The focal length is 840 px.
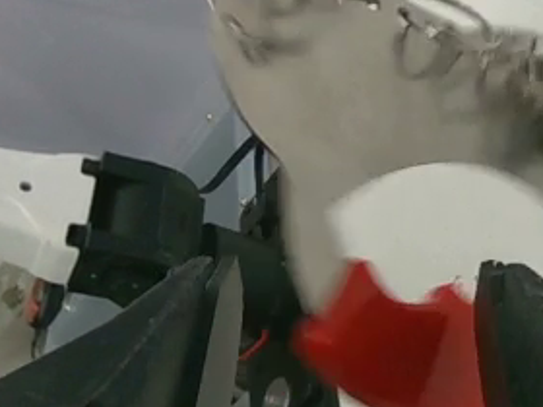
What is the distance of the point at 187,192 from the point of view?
0.543 metres

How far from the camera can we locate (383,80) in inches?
5.66

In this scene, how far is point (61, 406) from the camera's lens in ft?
0.274

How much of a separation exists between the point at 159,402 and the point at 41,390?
13 millimetres

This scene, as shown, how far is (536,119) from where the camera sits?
0.151 m

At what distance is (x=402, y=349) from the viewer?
0.126m

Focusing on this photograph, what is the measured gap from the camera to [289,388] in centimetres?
52.8

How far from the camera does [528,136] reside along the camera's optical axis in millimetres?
151

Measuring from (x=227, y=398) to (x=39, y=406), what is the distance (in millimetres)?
61

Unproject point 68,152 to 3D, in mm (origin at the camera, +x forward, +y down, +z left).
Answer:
(870, -52, 199)

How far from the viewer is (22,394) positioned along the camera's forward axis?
88mm

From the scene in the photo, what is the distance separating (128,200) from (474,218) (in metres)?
0.207

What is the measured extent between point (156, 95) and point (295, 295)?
1.090 ft

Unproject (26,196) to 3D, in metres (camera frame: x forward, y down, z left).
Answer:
(0.500, -0.004, 0.137)

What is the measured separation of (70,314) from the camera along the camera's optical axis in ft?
3.308

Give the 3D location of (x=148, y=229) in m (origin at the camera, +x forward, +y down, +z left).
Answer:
(0.513, 0.015, 0.071)
